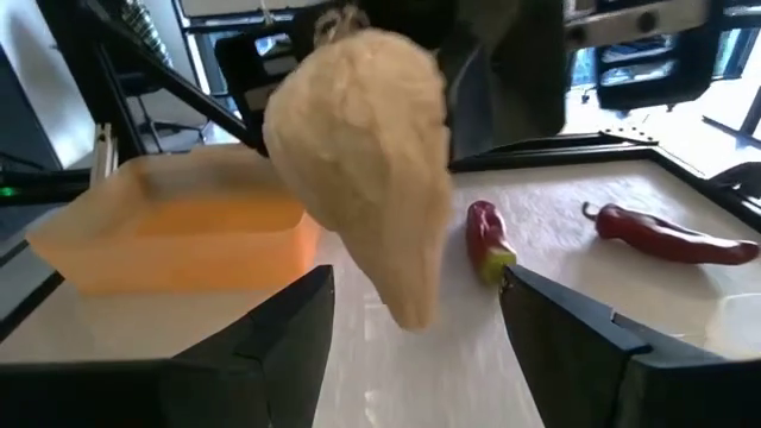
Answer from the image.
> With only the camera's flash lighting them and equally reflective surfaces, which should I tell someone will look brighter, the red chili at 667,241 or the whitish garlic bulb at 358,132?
the whitish garlic bulb
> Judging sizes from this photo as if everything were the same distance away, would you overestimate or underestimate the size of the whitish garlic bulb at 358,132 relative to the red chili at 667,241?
overestimate
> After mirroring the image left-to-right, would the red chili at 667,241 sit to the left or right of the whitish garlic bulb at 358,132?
left
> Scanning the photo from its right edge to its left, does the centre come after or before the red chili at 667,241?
after
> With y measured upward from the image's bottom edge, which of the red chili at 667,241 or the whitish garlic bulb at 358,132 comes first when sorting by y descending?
the whitish garlic bulb
